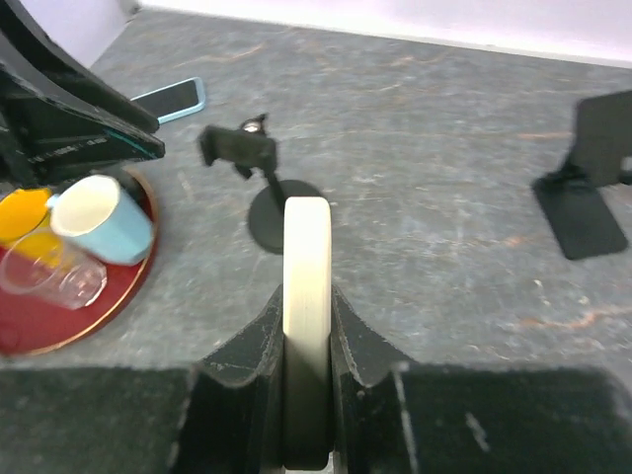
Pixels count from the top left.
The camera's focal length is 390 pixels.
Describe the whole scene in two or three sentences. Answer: A gripper holds a pale, elongated object upright over a grey marble-patterned surface. Two dark stands rest on the surface, and a round red tray with several cups sits at the left. Another dark gripper-like arm reaches in from the upper left.
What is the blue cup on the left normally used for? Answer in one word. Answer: Drinking
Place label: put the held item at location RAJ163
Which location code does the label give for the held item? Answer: RAJ163
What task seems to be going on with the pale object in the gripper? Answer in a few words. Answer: Moving it, perhaps to a stand
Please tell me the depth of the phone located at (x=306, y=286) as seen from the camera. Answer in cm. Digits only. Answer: 9.9
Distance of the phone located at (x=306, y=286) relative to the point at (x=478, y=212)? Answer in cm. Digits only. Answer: 44.7
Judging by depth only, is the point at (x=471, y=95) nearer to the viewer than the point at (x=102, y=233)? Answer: No.
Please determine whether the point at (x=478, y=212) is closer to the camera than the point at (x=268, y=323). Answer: No.
